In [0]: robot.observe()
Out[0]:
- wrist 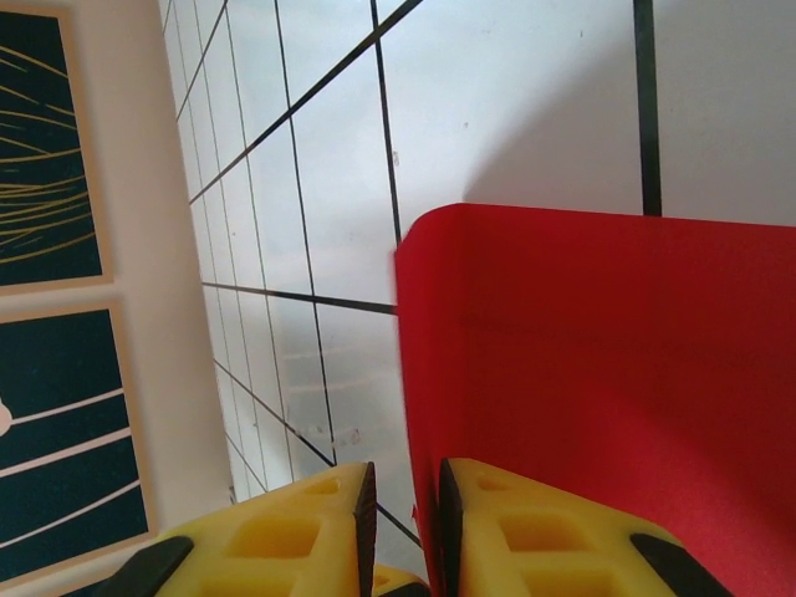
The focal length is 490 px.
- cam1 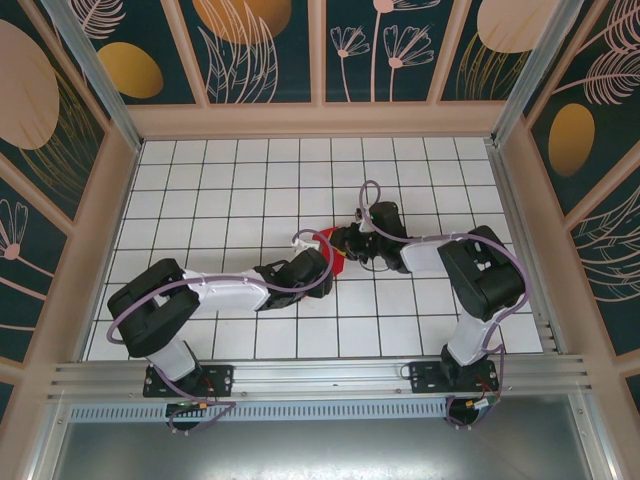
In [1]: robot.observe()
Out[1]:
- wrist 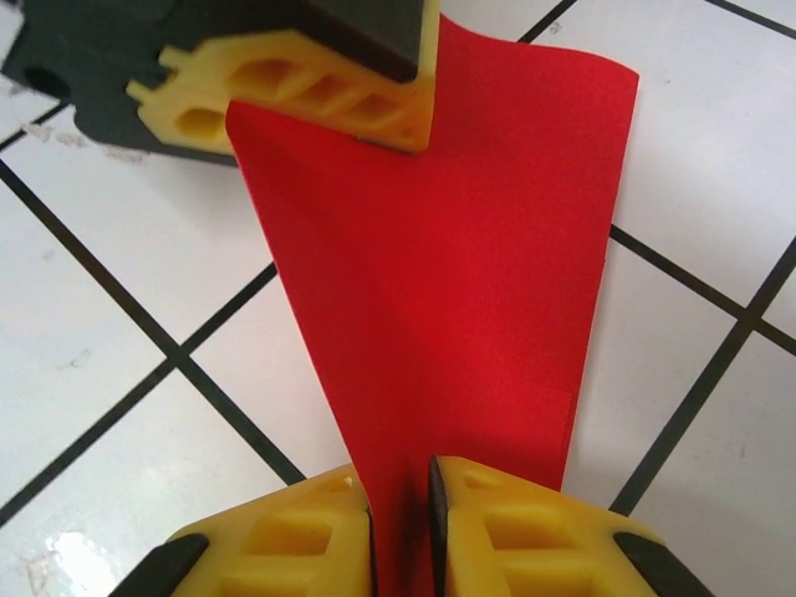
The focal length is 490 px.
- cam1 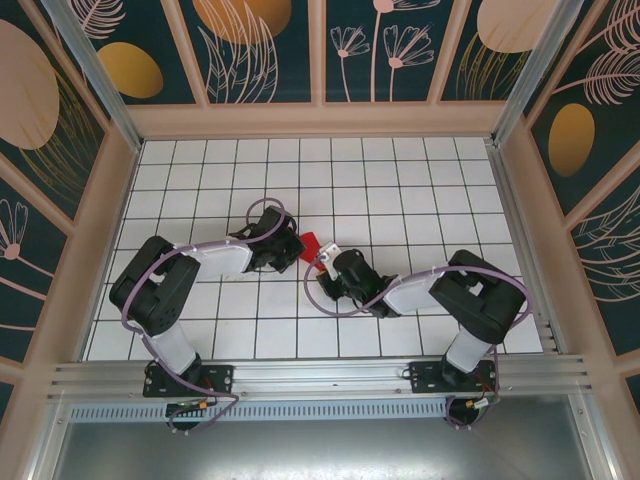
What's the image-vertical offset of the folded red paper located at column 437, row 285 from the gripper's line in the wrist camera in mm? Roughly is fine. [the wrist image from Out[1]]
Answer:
up 23
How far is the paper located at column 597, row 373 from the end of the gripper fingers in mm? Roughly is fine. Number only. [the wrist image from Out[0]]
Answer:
50
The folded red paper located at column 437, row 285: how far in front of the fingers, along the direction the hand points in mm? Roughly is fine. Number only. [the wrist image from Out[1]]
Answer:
40
